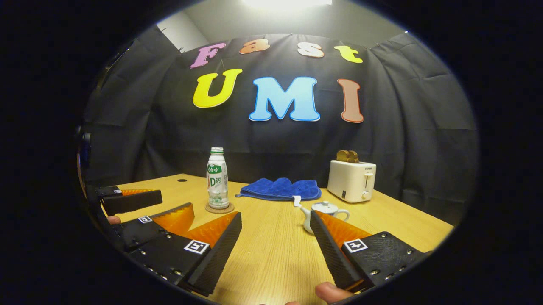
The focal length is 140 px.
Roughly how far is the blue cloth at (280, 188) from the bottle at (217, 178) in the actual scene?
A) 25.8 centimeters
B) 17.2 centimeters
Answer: A
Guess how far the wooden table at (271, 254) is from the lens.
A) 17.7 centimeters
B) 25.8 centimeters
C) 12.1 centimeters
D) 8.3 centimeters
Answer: A
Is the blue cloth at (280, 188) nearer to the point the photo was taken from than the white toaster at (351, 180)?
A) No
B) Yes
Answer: A
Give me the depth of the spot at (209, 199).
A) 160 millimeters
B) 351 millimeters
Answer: B
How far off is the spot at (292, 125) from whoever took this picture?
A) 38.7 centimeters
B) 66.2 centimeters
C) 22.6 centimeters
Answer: B
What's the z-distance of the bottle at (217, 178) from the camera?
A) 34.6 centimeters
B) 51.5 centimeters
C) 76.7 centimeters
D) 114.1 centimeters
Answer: A
